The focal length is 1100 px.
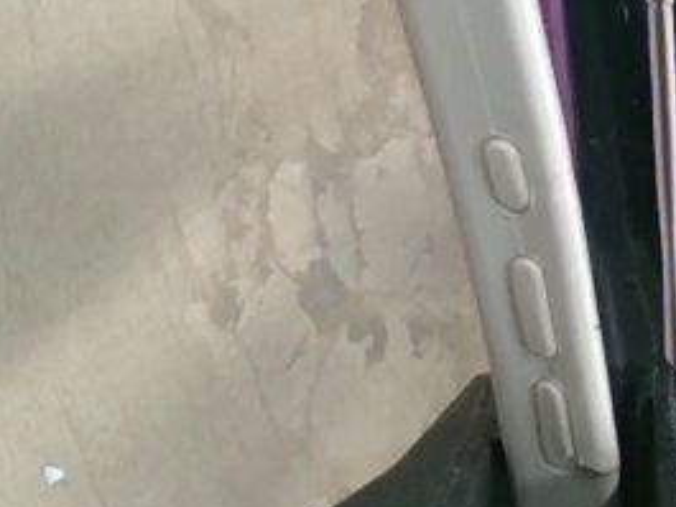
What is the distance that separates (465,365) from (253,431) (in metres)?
0.12

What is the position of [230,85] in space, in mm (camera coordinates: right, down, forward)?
(-35, -60, 412)

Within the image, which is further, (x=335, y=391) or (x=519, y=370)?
(x=335, y=391)

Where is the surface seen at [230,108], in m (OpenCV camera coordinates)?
(-0.035, -0.052, 0.409)

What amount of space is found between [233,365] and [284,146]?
88 millimetres

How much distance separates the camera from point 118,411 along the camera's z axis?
1.137 feet

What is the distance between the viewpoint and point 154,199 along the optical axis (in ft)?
1.23

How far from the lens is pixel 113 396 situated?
347 mm

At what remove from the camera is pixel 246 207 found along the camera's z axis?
1.320ft

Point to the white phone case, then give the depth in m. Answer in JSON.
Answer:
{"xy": [457, 44], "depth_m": 0.088}

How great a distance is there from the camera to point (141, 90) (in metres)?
0.38

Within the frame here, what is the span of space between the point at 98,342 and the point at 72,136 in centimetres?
6.3

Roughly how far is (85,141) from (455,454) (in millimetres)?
273

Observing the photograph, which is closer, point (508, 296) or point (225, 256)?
point (508, 296)

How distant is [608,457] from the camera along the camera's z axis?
0.10m

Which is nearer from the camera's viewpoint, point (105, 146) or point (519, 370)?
point (519, 370)

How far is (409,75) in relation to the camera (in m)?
0.49

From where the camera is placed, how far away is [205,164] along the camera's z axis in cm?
39.5
